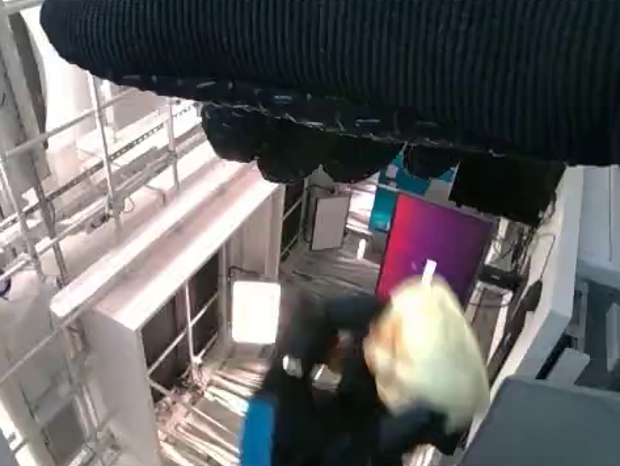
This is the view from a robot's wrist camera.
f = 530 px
nearer the camera, pixel 433,5 or pixel 324,435: pixel 433,5
nearer the camera, the bread located at 429,351 or pixel 260,5: pixel 260,5
nearer the camera, pixel 257,407 or pixel 433,67: pixel 433,67
pixel 308,328 distance to camera: 26.8 centimetres
range to pixel 349,313: 26.8 centimetres
the bread located at 429,351 to pixel 324,435 straight line: 6.7 centimetres
